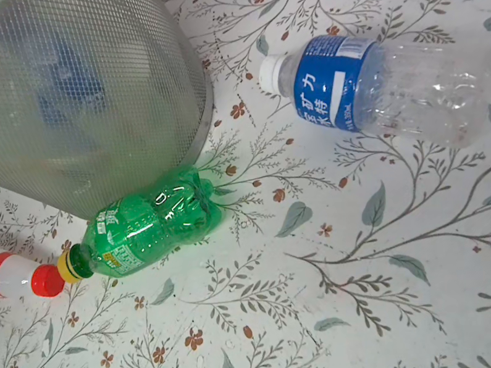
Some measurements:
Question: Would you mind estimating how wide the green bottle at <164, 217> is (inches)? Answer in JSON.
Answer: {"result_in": 2.2}

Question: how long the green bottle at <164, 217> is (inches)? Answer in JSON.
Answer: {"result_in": 6.4}

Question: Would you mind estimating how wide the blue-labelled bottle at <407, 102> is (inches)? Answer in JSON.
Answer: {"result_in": 2.7}

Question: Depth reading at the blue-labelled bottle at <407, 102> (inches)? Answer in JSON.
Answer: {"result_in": 12.4}

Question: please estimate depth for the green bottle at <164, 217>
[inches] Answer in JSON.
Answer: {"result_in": 13.4}

